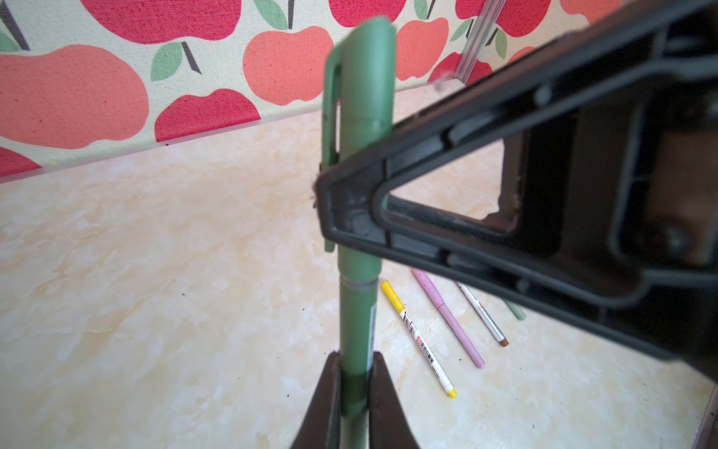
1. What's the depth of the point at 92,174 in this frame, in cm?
Approximately 37.1 cm.
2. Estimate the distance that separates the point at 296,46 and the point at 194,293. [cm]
I'd say 43.1 cm.
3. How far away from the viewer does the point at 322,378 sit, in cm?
Roughly 7.7 cm from the viewpoint.
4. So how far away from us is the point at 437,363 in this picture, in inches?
Depth: 11.6 in.
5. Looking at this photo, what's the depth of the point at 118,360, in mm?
Maybe 258 mm.
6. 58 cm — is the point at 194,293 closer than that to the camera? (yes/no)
yes
